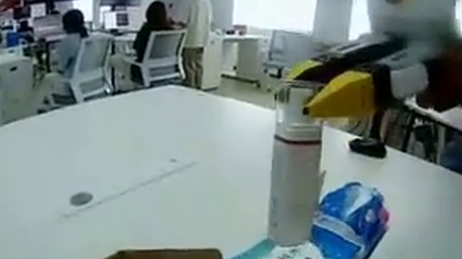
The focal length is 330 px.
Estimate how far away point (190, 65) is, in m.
3.48
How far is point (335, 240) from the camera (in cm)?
40.3
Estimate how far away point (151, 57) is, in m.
2.82
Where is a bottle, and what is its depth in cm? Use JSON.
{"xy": [297, 176], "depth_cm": 22.4}
